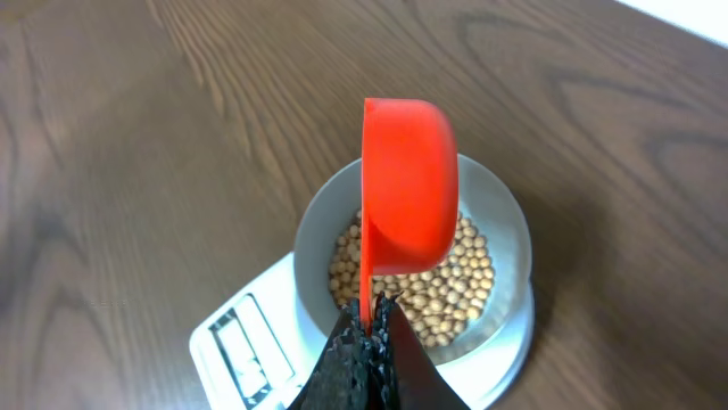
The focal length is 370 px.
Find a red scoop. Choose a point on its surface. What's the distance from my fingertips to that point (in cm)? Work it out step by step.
Where the fingertips would meet: pixel (359, 338), depth ~ 9.5 cm
Red scoop: pixel (407, 141), depth ~ 10.1 cm
Forward = object depth - fingertip depth = 10.1 - 9.5 = 0.6 cm
Right of the fingertips ~ 1.3 cm
Down from the fingertips ~ -5.1 cm
Total distance = sqrt(forward**2 + right**2 + down**2) = sqrt(0.6**2 + 1.3**2 + (-5.1)**2) = 5.3 cm
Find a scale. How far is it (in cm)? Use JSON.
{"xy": [256, 343], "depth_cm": 25.1}
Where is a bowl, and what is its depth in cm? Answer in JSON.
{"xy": [486, 201], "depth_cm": 20.3}
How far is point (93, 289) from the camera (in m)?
0.330
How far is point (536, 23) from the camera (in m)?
0.346
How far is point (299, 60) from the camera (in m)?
0.402
